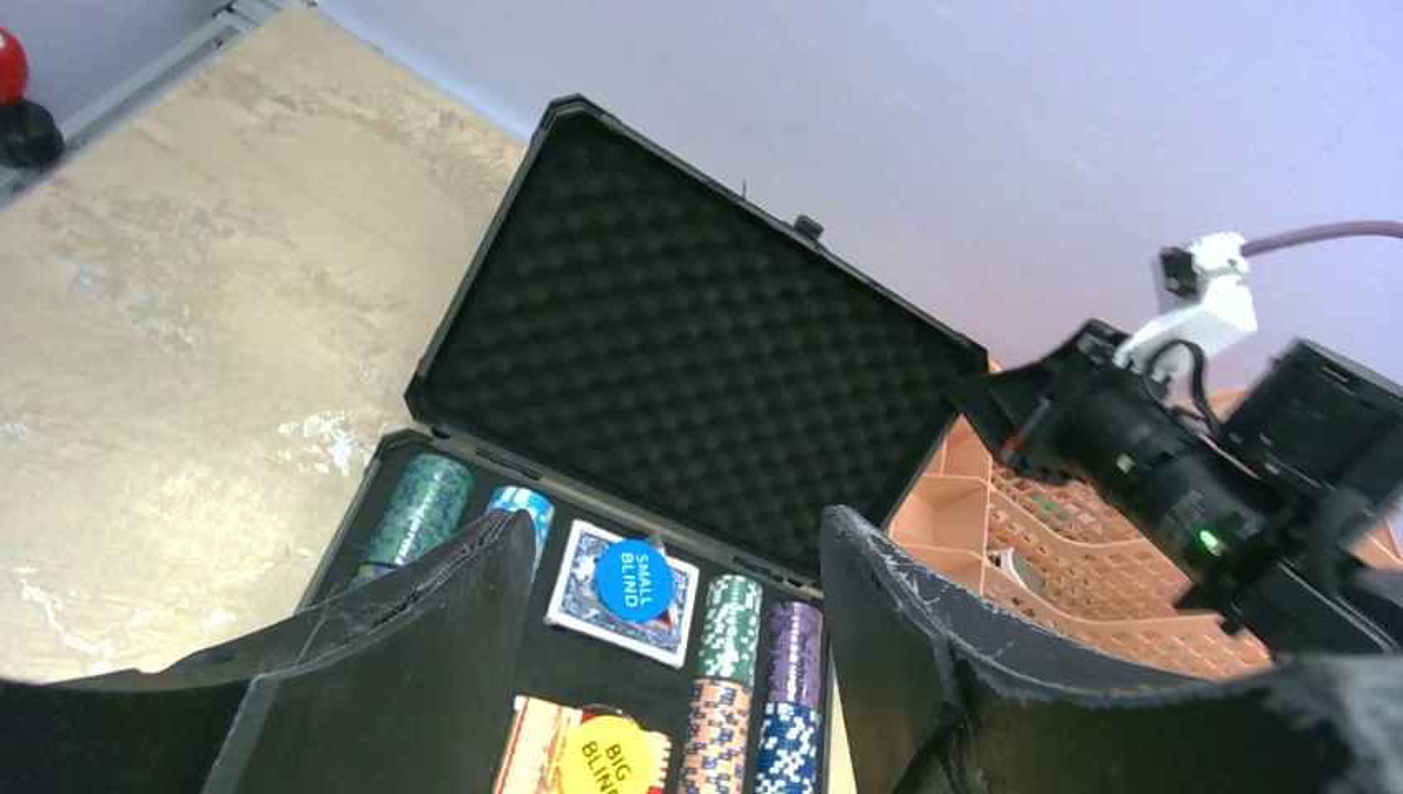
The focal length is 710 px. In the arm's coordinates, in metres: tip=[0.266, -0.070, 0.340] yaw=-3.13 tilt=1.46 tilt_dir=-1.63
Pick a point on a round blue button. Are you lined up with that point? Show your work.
Round blue button: pixel (631, 571)
Going straight down, the gripper lands at: (380, 749)
Error right in the image ~ 0.105 m
Error up in the image ~ 0.096 m
Image right, in the arm's axes = (cos(yaw), sin(yaw)) = (cos(-3.13), sin(-3.13)) = (-1.000, -0.012)
Image up, in the arm's axes = (-sin(yaw), cos(yaw)) = (0.012, -1.000)
Move = error right * image right + error up * image up = 0.105 * (-1.000, -0.012) + 0.096 * (0.012, -1.000) = (-0.104, -0.097) m
New position = tip + move = (0.266, -0.070) + (-0.104, -0.097) = (0.162, -0.167) m
Distance to move = sqrt((-0.104)**2 + (-0.097)**2) = 0.142 m
Lined up (within 0.02 m)? 0.142 >= 0.02, so no
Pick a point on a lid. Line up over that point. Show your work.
Lid: pixel (669, 354)
Going straight down, the gripper lands at: (380, 749)
Error right in the image ~ 0.107 m
Error up in the image ~ 0.239 m
Image right, in the arm's axes = (cos(yaw), sin(yaw)) = (cos(-3.13), sin(-3.13)) = (-1.000, -0.012)
Image up, in the arm's axes = (-sin(yaw), cos(yaw)) = (0.012, -1.000)
Move = error right * image right + error up * image up = 0.107 * (-1.000, -0.012) + 0.239 * (0.012, -1.000) = (-0.104, -0.240) m
New position = tip + move = (0.266, -0.070) + (-0.104, -0.240) = (0.162, -0.310) m
Distance to move = sqrt((-0.104)**2 + (-0.240)**2) = 0.262 m
Lined up to begin with (within 0.02 m)? 0.262 >= 0.02, so no
